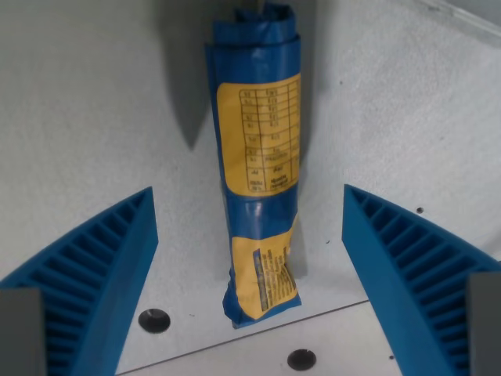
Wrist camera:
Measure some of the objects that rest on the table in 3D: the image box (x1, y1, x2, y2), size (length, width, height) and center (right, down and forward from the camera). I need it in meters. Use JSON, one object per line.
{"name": "blue plastic package", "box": [206, 4, 301, 327], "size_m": [0.147, 0.036, 0.034], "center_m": [0.003, -0.004, 0.217]}

